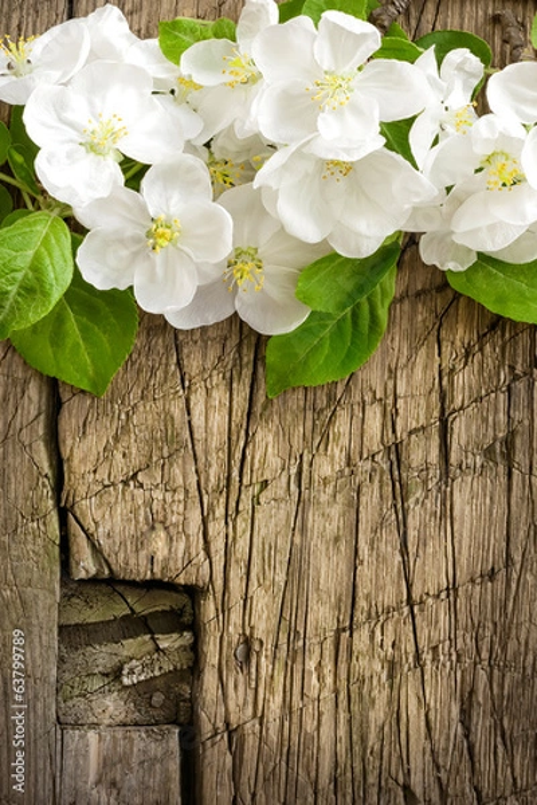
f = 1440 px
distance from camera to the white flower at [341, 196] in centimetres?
38.9 centimetres
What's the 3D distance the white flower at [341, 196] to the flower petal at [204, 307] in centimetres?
5.0 centimetres
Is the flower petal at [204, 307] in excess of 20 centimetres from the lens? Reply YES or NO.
YES
